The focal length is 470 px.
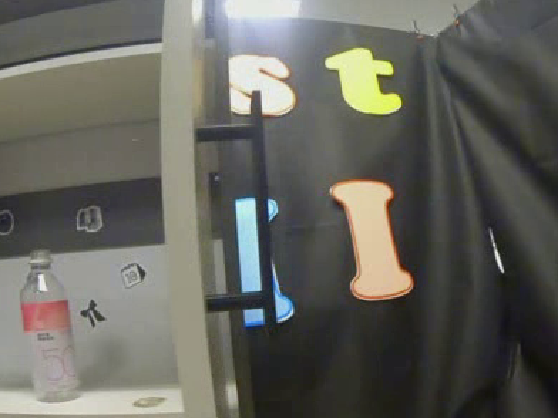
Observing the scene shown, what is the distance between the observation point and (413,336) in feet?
3.157

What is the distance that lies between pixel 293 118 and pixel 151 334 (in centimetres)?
70.2

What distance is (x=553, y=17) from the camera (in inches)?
31.94

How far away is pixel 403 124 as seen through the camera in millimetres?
1197

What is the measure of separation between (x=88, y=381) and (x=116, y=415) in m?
0.173

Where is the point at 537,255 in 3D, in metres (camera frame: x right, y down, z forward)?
(0.552, 0.092, 0.859)

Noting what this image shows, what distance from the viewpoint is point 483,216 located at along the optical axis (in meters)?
1.060

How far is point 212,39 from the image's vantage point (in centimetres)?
45.2

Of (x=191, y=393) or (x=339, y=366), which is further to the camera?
(x=339, y=366)

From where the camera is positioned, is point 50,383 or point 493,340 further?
point 493,340

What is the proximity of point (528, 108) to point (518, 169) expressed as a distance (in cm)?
16.8

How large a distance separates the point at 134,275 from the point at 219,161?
35.1cm

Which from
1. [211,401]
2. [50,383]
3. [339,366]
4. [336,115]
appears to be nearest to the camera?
[211,401]

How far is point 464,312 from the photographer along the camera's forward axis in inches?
38.69

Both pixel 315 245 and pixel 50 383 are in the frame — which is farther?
pixel 315 245

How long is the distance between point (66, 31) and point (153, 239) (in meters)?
0.402

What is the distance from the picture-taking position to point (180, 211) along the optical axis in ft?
0.632

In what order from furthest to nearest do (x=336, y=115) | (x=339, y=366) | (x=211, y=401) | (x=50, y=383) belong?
1. (x=336, y=115)
2. (x=339, y=366)
3. (x=50, y=383)
4. (x=211, y=401)

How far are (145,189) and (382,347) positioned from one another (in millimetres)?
625

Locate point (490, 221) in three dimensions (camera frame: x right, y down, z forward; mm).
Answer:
(517, 18, 1036)

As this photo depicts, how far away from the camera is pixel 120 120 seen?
2.203 ft

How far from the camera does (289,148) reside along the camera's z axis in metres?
1.078

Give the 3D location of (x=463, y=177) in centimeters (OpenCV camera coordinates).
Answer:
(47.5, -10.8, 111.8)
